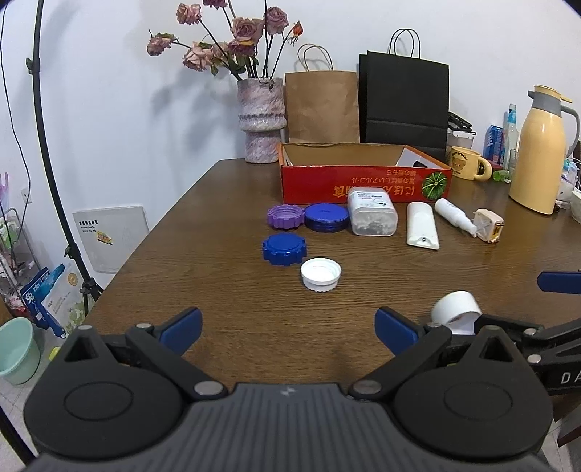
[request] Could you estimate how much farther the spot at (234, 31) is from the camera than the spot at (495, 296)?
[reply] 9 inches
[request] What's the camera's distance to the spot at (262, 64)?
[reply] 27 inches
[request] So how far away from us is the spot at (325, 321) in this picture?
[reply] 10 inches
